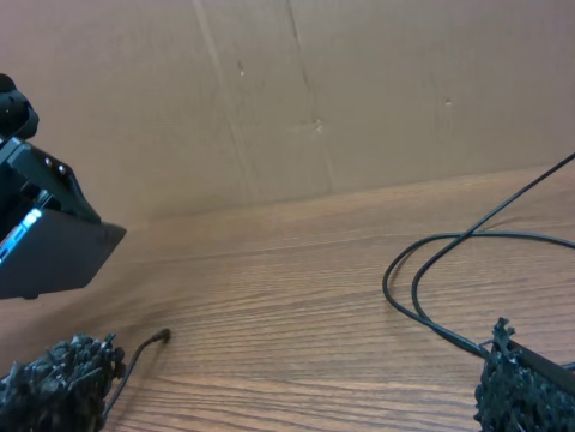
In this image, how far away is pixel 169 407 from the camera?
0.339 meters

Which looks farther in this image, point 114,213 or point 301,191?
point 114,213

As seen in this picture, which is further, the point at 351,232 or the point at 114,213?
the point at 114,213

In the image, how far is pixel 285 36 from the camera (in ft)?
1.851

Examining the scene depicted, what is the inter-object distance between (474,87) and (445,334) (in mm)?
365

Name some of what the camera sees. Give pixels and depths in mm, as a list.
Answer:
- cardboard wall (315, 84): 583 mm

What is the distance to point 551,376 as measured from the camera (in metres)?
0.071

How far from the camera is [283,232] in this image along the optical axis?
579mm

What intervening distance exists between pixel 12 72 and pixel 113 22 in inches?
9.93

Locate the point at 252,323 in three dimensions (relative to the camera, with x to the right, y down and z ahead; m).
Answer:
(-0.037, 0.112, 0.409)

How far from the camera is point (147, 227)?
758mm

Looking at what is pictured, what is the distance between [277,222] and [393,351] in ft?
1.071

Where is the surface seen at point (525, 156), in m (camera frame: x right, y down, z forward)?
(0.343, -0.085, 0.545)

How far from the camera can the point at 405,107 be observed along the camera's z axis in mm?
561

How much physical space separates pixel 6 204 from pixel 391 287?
37.0 centimetres

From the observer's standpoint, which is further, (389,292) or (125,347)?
(125,347)

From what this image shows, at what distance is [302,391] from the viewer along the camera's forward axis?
314 millimetres

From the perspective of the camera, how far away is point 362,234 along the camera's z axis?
20.00 inches
